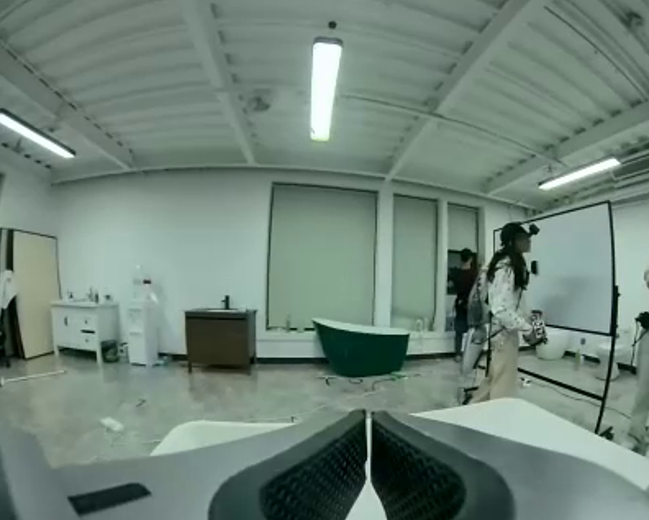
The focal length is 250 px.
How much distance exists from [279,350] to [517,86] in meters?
4.806

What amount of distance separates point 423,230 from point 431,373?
2.525m

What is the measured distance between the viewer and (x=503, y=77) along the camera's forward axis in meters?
1.923

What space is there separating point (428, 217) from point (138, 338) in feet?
17.750

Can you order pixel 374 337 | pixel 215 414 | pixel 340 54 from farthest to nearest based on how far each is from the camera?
pixel 374 337
pixel 215 414
pixel 340 54

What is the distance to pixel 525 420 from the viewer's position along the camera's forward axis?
33.26 inches

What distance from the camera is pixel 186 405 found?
2365 mm

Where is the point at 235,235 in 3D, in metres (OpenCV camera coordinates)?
(-1.514, -0.424, 4.179)

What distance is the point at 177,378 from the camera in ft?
10.227

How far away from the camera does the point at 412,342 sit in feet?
12.427

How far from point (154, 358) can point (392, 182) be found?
5144mm

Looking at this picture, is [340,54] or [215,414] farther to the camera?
[215,414]

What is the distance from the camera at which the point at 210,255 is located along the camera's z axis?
13.540 feet

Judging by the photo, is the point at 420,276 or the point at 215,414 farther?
the point at 420,276

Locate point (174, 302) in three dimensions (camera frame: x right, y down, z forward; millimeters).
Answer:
(-2600, 684, 4007)

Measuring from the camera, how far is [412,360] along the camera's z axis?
3764mm

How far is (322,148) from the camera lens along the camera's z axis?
3.944m

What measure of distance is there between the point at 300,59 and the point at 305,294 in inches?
127.75

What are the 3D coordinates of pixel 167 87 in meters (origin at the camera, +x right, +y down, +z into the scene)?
(-1.999, -2.147, 2.610)

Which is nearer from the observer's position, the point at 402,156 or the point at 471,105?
the point at 471,105

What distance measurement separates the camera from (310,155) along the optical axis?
417.3cm

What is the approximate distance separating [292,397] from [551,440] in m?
2.591

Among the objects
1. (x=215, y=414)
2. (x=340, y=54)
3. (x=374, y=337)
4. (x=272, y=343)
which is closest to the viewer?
(x=340, y=54)
